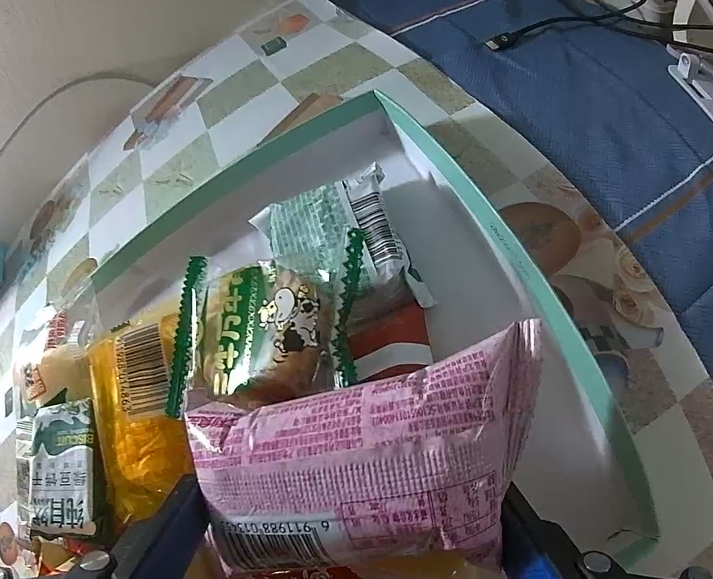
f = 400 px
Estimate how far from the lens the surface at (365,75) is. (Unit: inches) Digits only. 9.7
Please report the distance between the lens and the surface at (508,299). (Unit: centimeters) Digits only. 15.5
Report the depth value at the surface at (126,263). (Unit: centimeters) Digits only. 21.4
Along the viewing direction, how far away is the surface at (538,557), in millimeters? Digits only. 64
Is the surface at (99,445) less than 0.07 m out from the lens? No.
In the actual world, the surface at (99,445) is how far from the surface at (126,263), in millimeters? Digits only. 117
